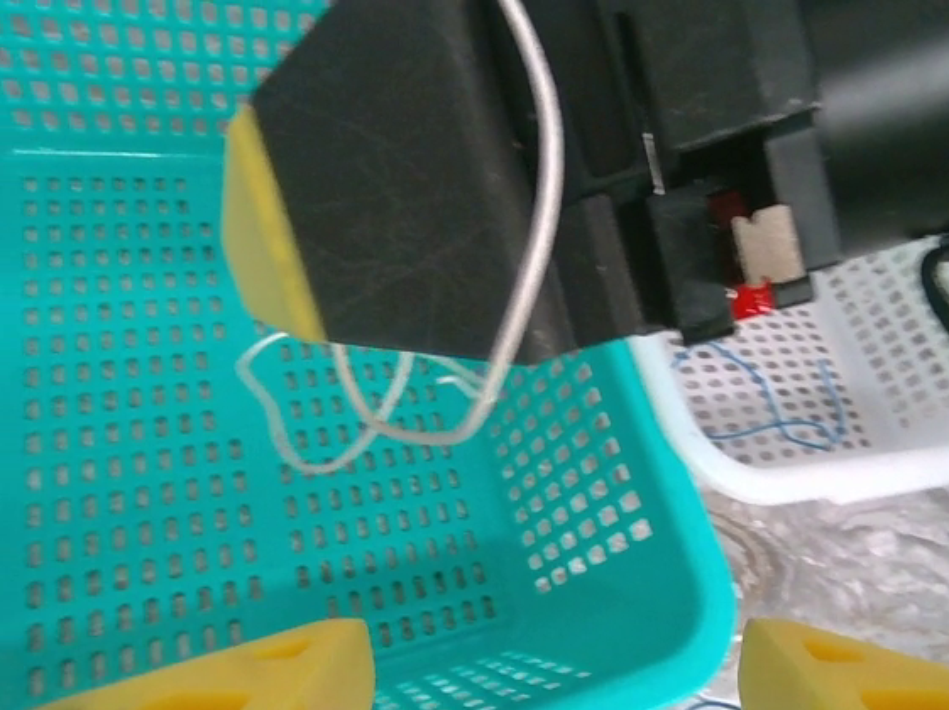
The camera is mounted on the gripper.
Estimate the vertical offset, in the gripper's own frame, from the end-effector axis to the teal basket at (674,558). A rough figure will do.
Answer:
down 3 inches
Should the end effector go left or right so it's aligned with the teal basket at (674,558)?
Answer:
right
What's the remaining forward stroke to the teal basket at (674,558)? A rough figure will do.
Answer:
4 inches
